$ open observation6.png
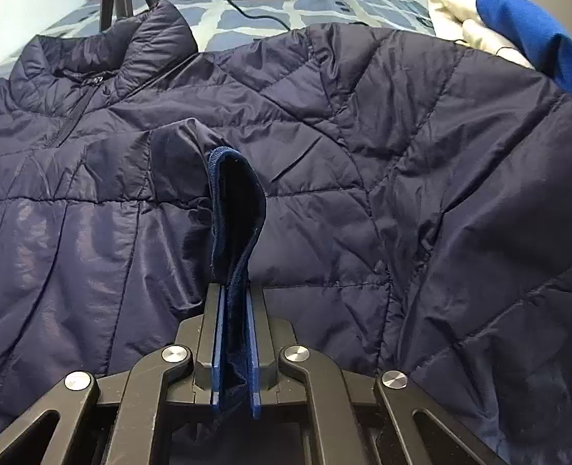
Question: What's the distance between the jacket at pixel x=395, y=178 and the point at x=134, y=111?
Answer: 19.3 cm.

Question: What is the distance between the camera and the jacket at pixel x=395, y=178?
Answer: 16.3 cm.

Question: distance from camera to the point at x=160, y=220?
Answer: 15.6 cm.

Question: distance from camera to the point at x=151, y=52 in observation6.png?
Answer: 22.5 cm.

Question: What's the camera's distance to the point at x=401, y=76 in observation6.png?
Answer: 16.0 cm.

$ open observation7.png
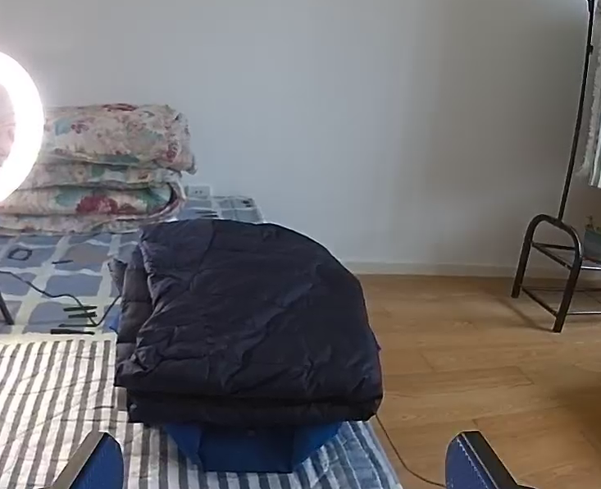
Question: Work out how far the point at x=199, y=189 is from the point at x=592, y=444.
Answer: 149.6 cm.

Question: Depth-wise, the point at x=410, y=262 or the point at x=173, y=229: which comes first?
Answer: The point at x=173, y=229.

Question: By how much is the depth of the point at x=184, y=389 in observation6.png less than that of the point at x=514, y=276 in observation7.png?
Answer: 207.8 cm.

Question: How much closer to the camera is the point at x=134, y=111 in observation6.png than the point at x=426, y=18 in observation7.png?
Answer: 154.7 cm.

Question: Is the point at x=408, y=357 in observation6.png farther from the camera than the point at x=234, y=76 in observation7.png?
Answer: No.

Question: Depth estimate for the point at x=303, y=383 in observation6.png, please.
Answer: 7.3 cm.

